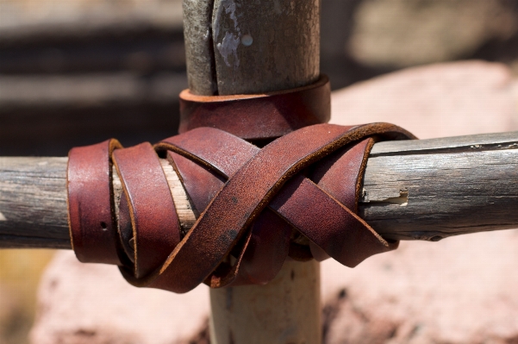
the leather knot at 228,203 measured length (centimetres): 20.0
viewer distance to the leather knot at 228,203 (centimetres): 44.6
